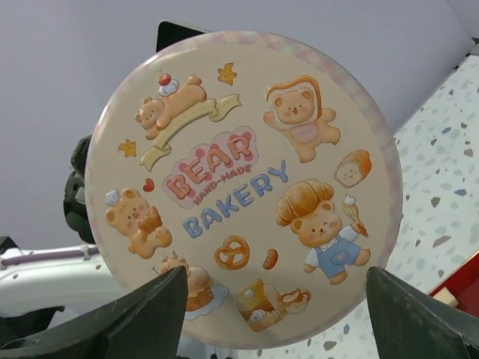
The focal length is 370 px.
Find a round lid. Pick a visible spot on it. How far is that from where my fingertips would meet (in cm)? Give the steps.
Where the fingertips would meet: pixel (276, 275), depth ≈ 14.9 cm
Round lid: pixel (244, 163), depth ≈ 14.5 cm
Ahead = object depth - fingertip depth = 14.5 - 14.9 = -0.4 cm
Right of the fingertips ≈ -1.2 cm
Down from the fingertips ≈ -4.4 cm
Straight-line distance = √(ahead² + right² + down²) = √((-0.4)² + (-1.2)² + (-4.4)²) = 4.6 cm
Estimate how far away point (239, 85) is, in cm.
14.0
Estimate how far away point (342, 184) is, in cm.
14.4
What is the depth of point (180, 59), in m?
0.138
